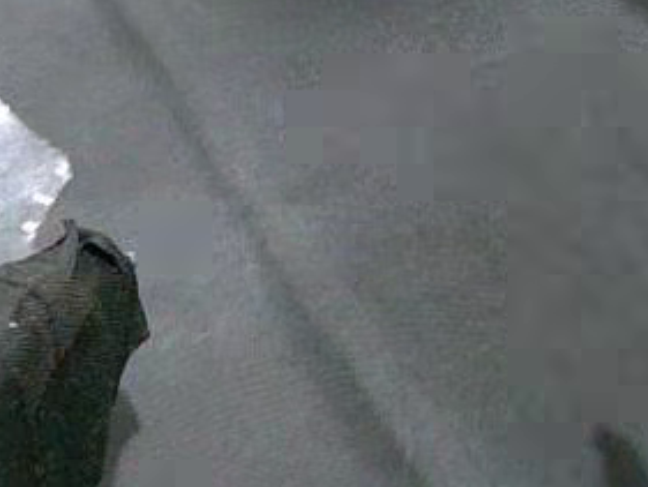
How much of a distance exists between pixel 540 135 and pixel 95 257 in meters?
0.121

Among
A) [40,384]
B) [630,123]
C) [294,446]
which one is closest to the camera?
[40,384]

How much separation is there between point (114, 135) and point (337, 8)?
0.059 metres

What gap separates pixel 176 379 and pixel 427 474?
0.138 feet

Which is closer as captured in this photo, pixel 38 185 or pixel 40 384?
pixel 40 384

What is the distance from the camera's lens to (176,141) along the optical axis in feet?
0.581

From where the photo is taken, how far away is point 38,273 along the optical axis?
8.8 cm

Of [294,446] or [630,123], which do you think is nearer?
[294,446]

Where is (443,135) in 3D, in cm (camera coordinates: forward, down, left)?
(18.9, -2.2, -2.5)

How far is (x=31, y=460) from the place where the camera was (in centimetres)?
7.8

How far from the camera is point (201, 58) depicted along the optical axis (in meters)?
0.189

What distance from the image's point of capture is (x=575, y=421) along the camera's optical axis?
0.159m

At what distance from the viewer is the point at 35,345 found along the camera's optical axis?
81mm

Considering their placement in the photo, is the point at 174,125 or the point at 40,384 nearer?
the point at 40,384

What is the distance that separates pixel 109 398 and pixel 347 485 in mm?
59

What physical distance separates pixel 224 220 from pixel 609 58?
0.326 feet

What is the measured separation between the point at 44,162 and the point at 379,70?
2.77 inches

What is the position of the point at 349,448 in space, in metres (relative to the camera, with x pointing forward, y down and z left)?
(0.150, 0.032, -0.004)

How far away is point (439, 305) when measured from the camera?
167mm

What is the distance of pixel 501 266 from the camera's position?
17.4 centimetres

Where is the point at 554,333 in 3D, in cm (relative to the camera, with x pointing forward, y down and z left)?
(16.8, 1.6, -4.1)

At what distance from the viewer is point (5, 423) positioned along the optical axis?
7.4 cm

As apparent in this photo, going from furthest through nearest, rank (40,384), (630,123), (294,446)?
(630,123)
(294,446)
(40,384)
